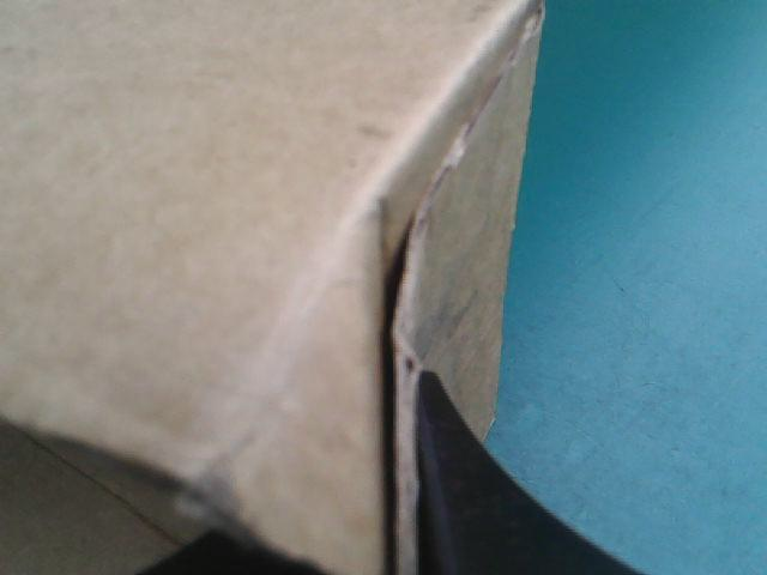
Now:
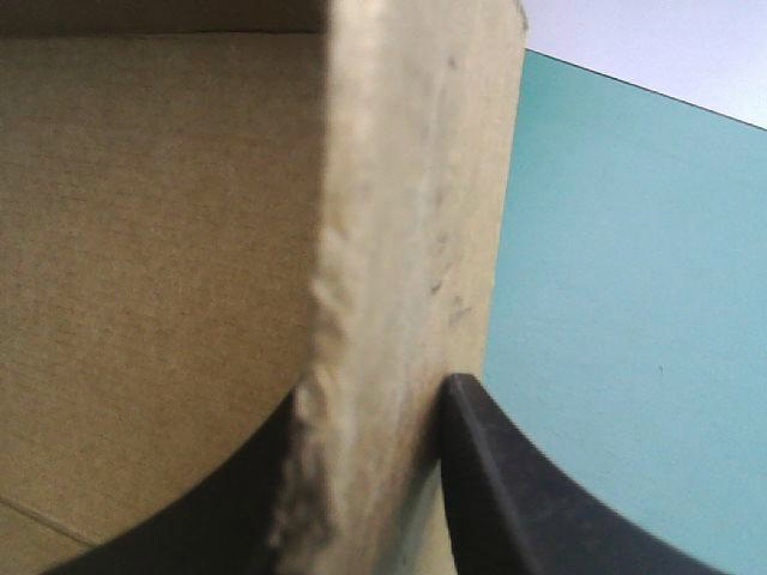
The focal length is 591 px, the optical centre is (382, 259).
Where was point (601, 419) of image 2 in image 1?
out of view
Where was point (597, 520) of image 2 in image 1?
on the gripper
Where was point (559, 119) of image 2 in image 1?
out of view
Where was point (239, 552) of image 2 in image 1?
on the gripper
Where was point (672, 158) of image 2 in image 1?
out of view
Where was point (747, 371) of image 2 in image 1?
out of view
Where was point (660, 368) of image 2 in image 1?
out of view
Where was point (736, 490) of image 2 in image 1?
out of view
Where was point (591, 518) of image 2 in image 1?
on the gripper
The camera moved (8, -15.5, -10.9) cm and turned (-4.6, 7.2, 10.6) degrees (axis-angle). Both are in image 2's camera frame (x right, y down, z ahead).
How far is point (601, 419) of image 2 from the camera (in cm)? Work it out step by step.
Match in image 1: out of view, so can't triangulate
Depth by eye ~ 37.3 cm
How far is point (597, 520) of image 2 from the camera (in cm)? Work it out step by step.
Match in image 1: it moves with the camera, so can't triangulate
Depth by eye ~ 7.1 cm
